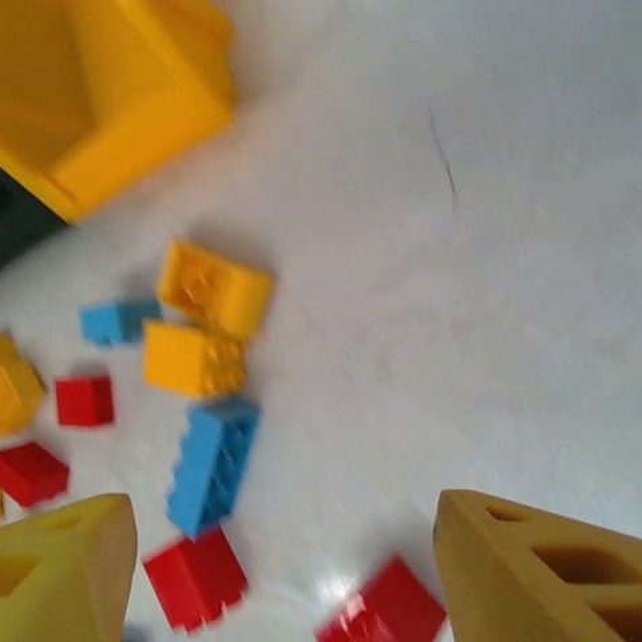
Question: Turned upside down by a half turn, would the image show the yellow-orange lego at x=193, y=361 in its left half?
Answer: no

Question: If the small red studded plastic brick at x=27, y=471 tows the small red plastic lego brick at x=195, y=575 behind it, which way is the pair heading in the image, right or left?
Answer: left

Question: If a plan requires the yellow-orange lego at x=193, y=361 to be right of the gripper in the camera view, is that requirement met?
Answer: no

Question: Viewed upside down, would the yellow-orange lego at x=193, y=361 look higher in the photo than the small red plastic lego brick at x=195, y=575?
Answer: no

